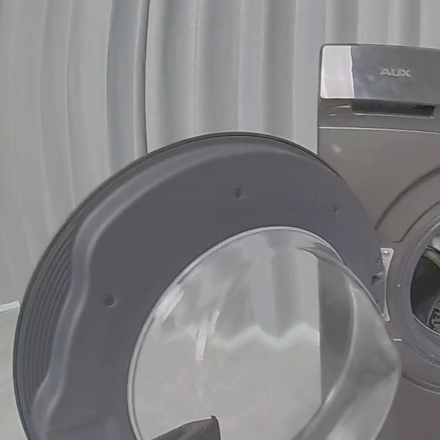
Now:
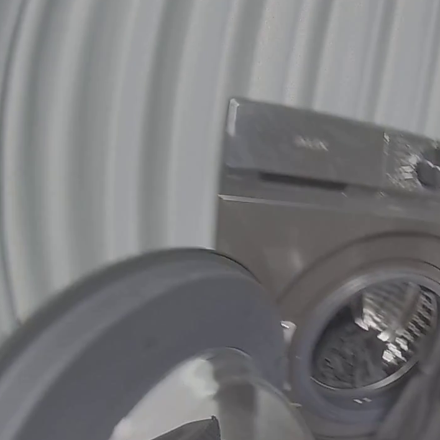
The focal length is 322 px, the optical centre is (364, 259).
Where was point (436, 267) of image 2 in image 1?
out of view
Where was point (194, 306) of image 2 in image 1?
[279, 176]
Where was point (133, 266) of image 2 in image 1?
[228, 135]
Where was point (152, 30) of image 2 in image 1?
[263, 25]
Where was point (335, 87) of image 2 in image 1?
hidden
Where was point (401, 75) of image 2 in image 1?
out of view
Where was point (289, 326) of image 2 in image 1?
[388, 252]
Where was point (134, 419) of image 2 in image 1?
[215, 255]
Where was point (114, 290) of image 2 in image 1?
[210, 144]
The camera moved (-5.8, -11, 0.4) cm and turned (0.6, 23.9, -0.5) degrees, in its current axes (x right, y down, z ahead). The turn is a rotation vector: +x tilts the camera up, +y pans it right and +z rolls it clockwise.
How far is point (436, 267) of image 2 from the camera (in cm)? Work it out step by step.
In image 1: out of view, so can't triangulate
Depth ~ 56.0 cm
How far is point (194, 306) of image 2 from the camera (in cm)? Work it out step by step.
In image 1: (279, 176)
Lens distortion: too large to triangulate
Depth ~ 22.7 cm
